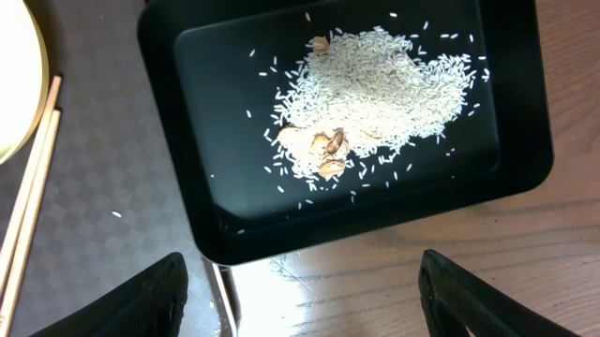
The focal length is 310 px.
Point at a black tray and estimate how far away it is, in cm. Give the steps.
Pixel: (199, 36)
Opposite edges: (166, 135), (544, 89)
Size in the image = sqrt((544 - 166)**2 + (135 - 89)**2) = 381 px
Real size ~ 28.0 cm
Depth = focal length * real size / size in the image = 310 * 28.0 / 381 = 22.8 cm
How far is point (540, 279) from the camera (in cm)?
28.5
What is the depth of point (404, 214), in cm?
23.7
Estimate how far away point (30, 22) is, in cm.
21.3
